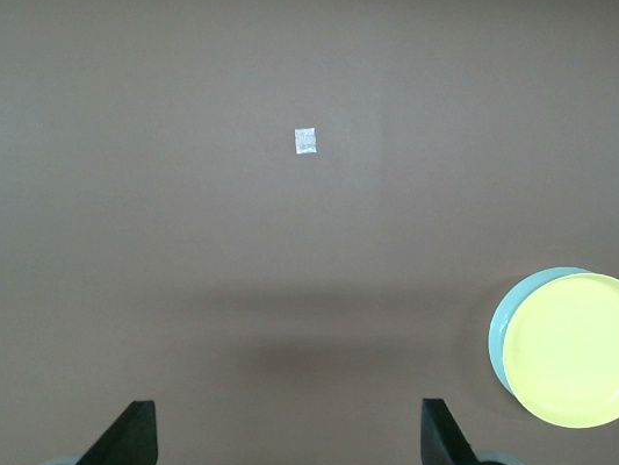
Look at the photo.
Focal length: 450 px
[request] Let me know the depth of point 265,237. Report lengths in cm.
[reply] 55.1 centimeters
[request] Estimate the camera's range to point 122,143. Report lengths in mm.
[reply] 551 millimeters
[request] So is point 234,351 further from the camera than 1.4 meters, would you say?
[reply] no
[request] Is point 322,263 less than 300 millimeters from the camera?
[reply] no
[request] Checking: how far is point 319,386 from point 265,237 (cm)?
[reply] 19.8 centimeters
